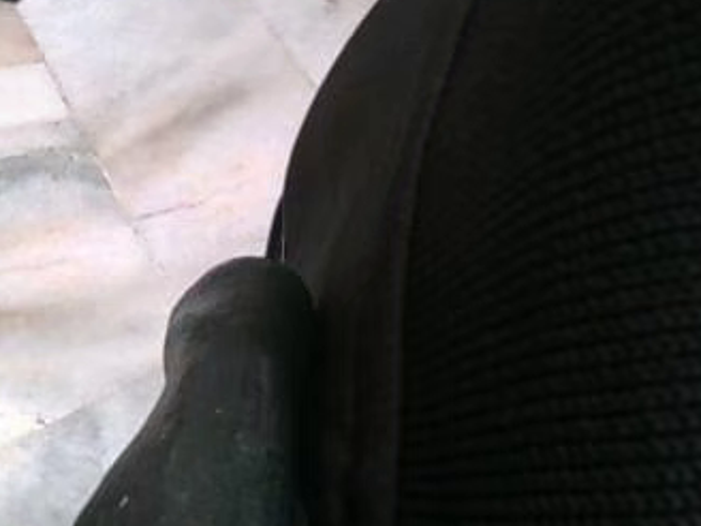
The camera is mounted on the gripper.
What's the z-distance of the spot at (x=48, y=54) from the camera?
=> 1.115 m
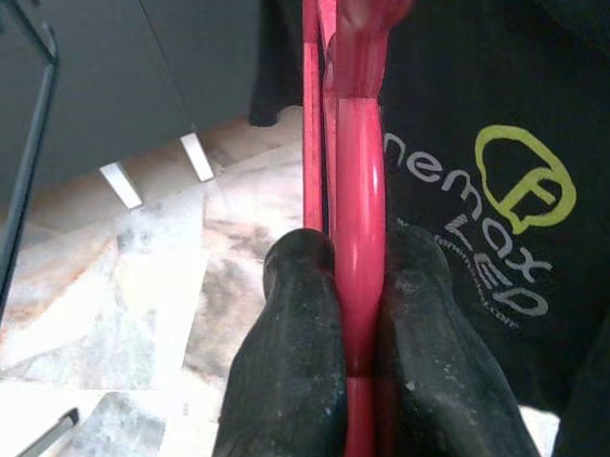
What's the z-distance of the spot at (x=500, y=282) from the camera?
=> 0.326 m
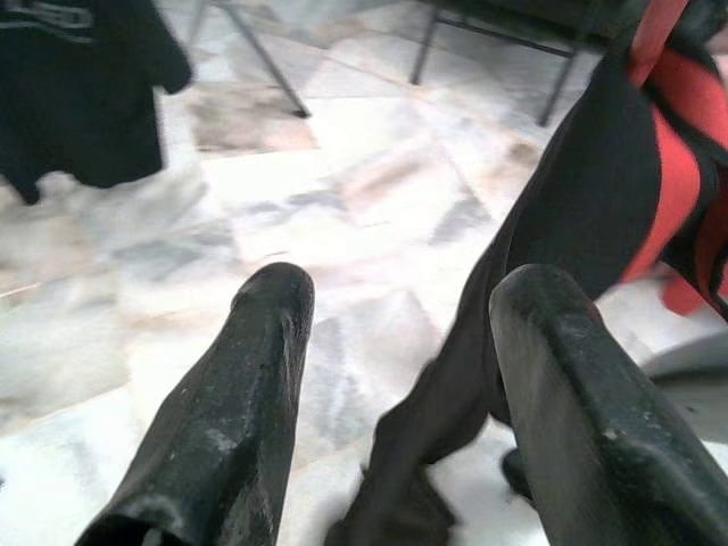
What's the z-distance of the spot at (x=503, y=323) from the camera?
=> 0.097 m
